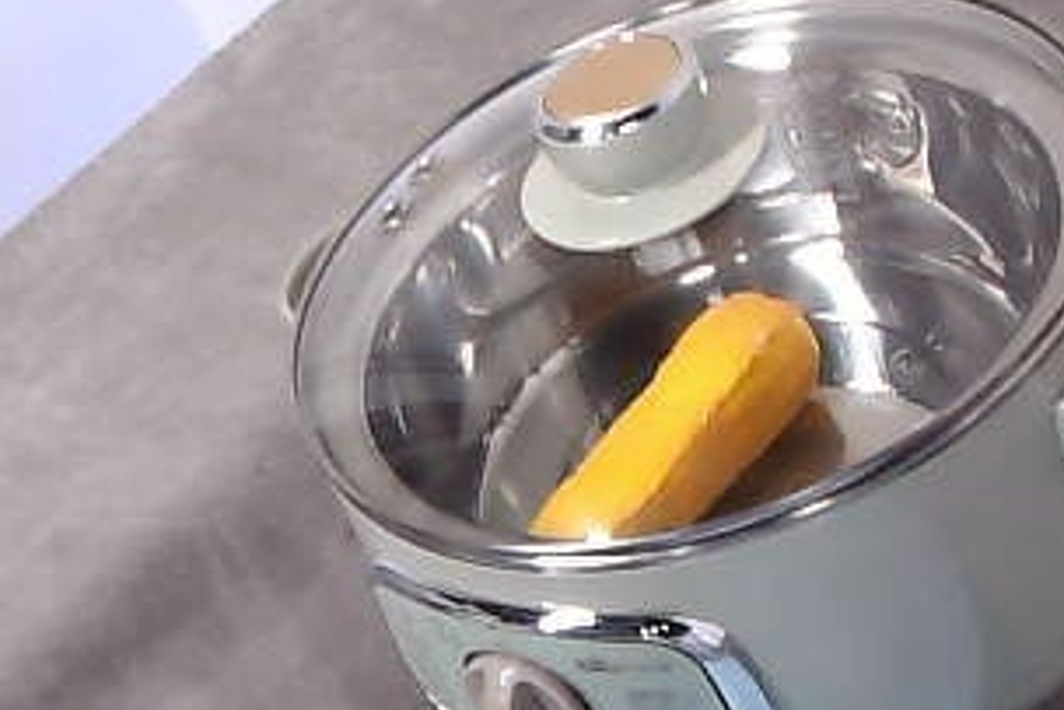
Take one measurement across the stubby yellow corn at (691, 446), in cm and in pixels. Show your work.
Physical span ≈ 4.0 cm
Edges: (638, 392), (729, 484)
Apparent span = √((729 − 638)² + (484 − 392)²) = 129 px
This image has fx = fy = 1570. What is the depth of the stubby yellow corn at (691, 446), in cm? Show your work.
Distance = focal length × physical span / apparent span = 1570 × 4.0 / 129 = 48.7 cm
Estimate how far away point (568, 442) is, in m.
0.540
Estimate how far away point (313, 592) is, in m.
0.622
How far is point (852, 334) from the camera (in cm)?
53.7
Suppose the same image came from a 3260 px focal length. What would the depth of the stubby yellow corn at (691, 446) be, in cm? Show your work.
Distance = focal length × physical span / apparent span = 3260 × 4.0 / 129 = 101.1 cm
